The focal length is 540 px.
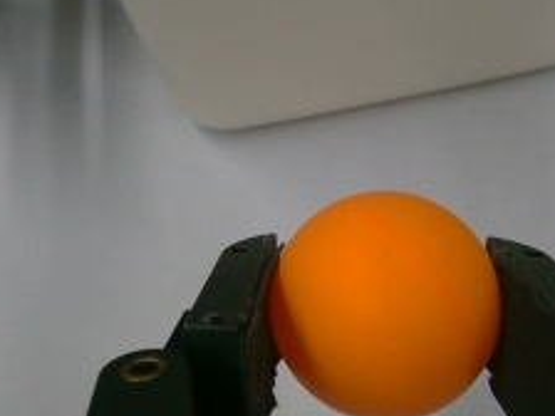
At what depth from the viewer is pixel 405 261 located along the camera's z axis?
6.7 centimetres

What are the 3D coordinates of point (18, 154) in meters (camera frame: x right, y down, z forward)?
(-0.142, -0.029, 0.312)

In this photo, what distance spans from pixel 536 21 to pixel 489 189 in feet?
0.27

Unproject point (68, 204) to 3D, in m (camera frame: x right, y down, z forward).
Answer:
(-0.109, -0.001, 0.293)

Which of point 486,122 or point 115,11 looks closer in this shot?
point 486,122

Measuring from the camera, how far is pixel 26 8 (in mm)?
365

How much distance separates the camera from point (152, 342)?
0.827 feet

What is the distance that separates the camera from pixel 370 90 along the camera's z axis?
278 millimetres

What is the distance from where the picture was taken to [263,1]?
0.712ft

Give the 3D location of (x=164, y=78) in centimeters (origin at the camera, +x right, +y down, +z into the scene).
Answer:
(-5.3, -6.1, 26.5)

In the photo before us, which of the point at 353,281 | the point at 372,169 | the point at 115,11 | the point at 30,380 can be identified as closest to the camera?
the point at 353,281

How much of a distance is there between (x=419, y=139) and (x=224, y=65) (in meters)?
0.11

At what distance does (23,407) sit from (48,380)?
0.01m

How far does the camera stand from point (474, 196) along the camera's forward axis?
0.27 meters

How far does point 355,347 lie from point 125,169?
0.832 ft

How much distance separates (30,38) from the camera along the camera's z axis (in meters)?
0.35

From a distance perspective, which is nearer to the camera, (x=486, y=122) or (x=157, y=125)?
(x=486, y=122)

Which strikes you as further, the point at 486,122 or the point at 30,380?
the point at 486,122

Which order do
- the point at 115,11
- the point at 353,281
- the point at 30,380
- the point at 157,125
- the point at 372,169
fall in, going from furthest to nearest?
the point at 115,11
the point at 157,125
the point at 372,169
the point at 30,380
the point at 353,281

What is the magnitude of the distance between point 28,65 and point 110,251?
0.464 feet

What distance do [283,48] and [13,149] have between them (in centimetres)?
17.0

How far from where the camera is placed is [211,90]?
0.859 feet

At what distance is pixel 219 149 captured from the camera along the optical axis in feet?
0.98
